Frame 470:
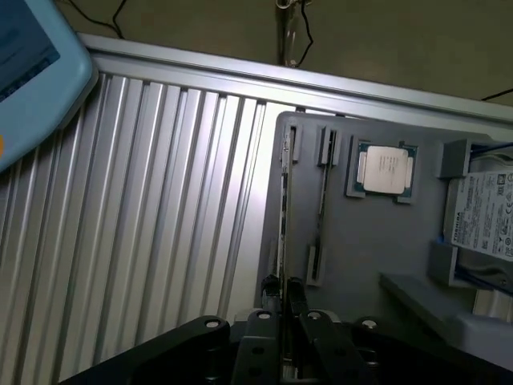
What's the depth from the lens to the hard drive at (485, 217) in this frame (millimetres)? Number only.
236

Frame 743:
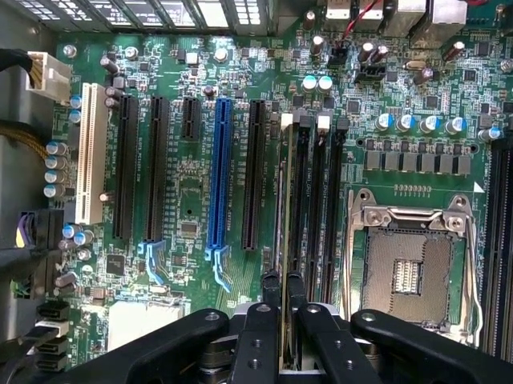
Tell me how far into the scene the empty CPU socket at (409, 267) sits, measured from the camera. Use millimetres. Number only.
187

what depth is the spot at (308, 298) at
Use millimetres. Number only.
189

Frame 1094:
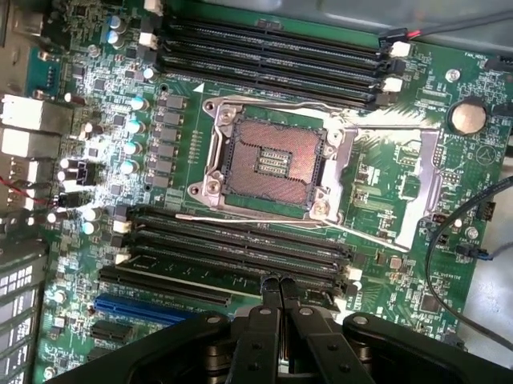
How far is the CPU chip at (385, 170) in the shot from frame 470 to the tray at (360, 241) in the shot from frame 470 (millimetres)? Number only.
71

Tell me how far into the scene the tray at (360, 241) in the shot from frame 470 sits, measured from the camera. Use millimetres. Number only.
304

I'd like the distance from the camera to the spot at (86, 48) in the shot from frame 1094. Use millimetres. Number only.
205

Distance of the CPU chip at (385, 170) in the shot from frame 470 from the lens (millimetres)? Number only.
290

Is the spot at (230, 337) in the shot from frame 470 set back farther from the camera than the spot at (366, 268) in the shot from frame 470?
No.

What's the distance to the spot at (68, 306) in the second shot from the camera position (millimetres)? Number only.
204

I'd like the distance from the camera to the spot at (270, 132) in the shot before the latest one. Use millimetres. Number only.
194

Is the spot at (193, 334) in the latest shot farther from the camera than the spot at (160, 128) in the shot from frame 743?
No.

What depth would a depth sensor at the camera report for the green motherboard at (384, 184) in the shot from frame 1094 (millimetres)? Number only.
202

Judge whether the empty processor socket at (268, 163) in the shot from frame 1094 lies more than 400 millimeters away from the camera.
No.

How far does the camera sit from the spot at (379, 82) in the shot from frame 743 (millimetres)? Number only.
189

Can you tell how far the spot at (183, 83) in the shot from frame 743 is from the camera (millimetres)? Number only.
199

